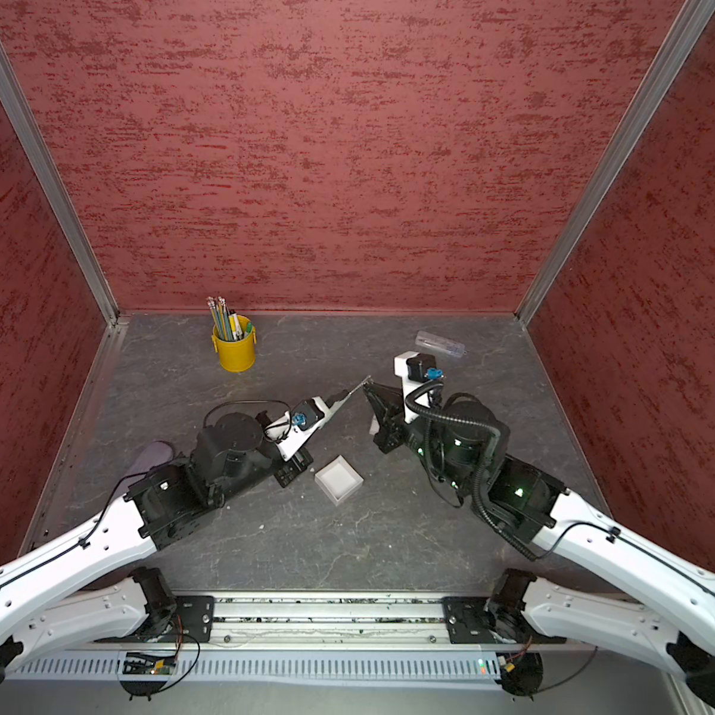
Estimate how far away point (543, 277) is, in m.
1.146
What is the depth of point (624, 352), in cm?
89.1
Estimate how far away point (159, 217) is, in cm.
102.8
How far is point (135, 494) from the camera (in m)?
0.494
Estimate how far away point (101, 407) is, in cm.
103.8
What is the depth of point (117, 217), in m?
1.031
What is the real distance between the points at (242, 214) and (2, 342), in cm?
56.3
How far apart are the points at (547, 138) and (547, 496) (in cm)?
75.4
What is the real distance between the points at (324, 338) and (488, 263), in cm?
47.3
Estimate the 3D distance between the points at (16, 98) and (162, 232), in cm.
36.4
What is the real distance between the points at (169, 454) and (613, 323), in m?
0.997
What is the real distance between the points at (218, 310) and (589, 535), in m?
0.804
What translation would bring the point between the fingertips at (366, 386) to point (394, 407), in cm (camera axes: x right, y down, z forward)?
2.6, 2.2, -7.8
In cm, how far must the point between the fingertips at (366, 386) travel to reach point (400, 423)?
10.5
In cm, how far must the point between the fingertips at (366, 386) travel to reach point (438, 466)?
17.1
